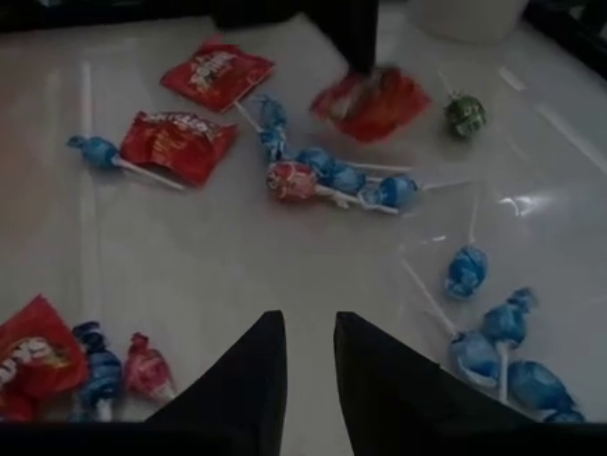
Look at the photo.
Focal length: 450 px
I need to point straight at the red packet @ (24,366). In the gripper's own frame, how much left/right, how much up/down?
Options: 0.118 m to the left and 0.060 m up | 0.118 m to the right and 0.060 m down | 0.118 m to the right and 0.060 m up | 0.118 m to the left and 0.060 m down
0.118 m to the left and 0.060 m down
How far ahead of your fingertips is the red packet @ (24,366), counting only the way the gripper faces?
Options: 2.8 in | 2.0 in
2.8 in
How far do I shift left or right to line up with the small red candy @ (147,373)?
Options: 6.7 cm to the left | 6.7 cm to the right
6.7 cm to the left
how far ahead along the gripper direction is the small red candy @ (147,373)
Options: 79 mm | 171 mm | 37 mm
79 mm
